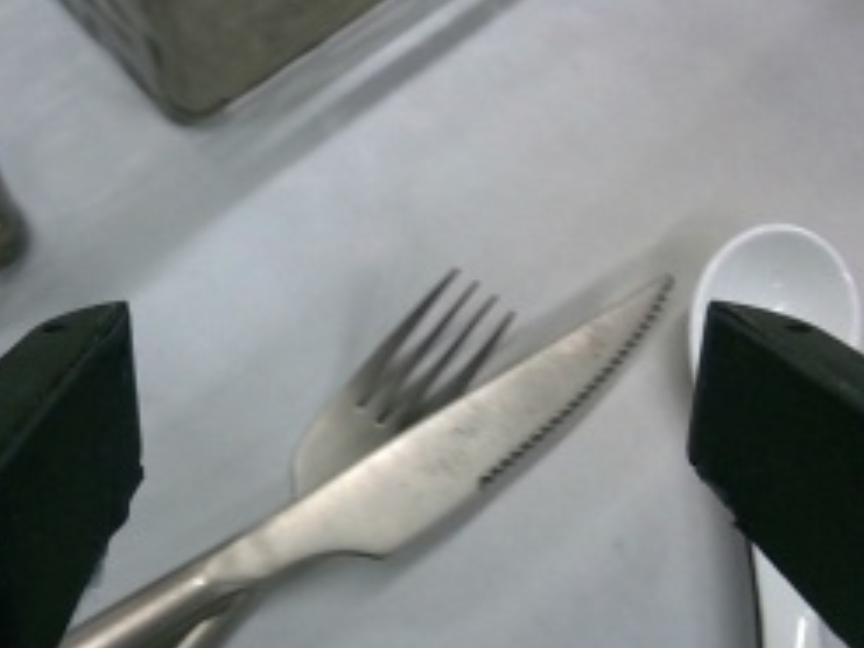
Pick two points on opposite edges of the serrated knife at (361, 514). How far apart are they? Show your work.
Physical span ≈ 1.9 cm
Edge pixels: (339, 477), (386, 555)
Apparent span = √((386 − 339)² + (555 − 477)²) = 91 px
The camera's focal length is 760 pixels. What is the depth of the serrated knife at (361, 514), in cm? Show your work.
Distance = focal length × physical span / apparent span = 760 × 1.9 / 91 = 15.9 cm
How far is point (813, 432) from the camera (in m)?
0.076
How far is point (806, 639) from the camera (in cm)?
16.1
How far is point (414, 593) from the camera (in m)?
0.167
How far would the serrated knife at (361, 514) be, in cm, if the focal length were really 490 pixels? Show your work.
Distance = focal length × physical span / apparent span = 490 × 1.9 / 91 = 10.2 cm
